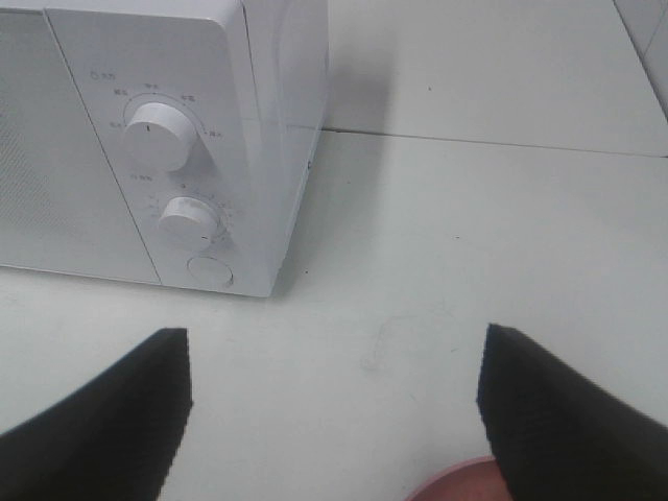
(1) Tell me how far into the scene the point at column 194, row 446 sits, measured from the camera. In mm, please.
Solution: ~360 mm
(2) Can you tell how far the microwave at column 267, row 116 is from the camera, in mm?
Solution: ~346 mm
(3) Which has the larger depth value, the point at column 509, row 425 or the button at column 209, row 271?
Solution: The button at column 209, row 271
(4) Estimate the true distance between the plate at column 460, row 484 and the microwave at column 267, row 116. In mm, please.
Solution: ~265 mm
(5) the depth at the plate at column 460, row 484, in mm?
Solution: ~328 mm
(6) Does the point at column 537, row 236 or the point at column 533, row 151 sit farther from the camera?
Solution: The point at column 533, row 151
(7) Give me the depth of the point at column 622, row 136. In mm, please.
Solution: ~577 mm
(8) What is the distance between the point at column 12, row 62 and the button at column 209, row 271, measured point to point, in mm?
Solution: ~189 mm
